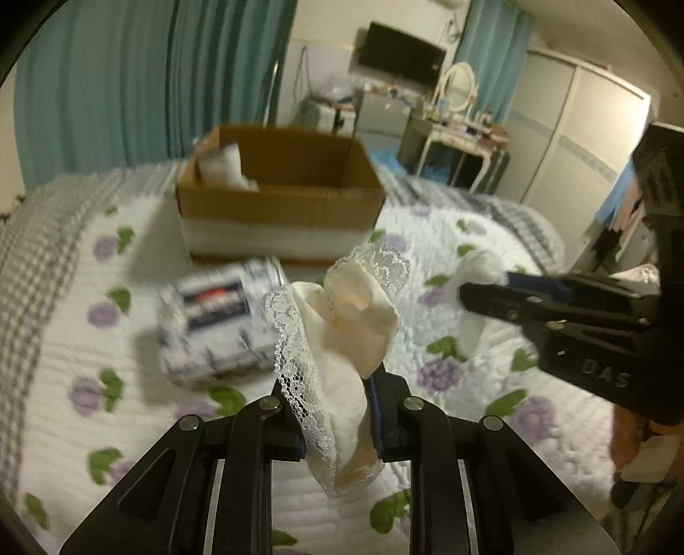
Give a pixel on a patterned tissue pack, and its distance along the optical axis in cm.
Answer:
[217, 319], 18.6 cm

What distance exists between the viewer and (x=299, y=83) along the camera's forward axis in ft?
5.155

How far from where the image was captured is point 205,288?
0.199 meters

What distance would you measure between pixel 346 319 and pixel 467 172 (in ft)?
9.064

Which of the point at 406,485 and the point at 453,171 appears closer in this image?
the point at 406,485

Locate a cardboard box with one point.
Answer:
(282,187)

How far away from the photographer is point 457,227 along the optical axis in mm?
439

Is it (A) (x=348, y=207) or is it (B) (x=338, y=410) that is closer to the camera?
(B) (x=338, y=410)

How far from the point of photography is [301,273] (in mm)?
319

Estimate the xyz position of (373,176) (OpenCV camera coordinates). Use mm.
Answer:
(43, -136, 300)

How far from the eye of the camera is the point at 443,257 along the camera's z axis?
37.9 centimetres

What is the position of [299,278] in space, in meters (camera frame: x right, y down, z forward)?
(-0.047, -0.011, 0.315)

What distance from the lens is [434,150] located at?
2.099 metres

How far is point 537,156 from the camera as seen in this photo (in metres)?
1.755

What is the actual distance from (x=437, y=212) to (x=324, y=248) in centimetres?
28.0

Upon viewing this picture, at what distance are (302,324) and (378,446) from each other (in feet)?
0.160

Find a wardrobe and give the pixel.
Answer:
[576, 136]

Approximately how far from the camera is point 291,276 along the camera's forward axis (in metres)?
0.314

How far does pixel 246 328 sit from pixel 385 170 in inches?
20.31
